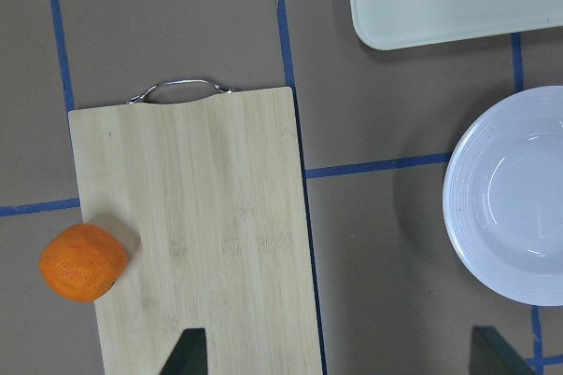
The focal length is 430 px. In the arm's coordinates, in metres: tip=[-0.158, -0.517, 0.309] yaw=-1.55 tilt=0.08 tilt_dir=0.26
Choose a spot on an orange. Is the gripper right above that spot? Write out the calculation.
Orange: at (84, 262)
Where the gripper would land: (320, 225)
Error right in the image ~ -0.228 m
Error up in the image ~ -0.021 m
Image right, in the arm's axes = (cos(yaw), sin(yaw)) = (cos(-1.55), sin(-1.55)) = (0.021, -1.000)
Image up, in the arm's axes = (-sin(yaw), cos(yaw)) = (1.000, 0.021)
Move = error right * image right + error up * image up = -0.228 * (0.021, -1.000) + (-0.021) * (1.000, 0.021) = (-0.026, 0.228) m
Target = tip + move = (-0.158, -0.517) + (-0.026, 0.228) = (-0.184, -0.289) m
Length of the move = sqrt((-0.026)**2 + 0.228**2) = 0.229 m
Lined up (within 0.02 m)? 0.229 >= 0.02, so no
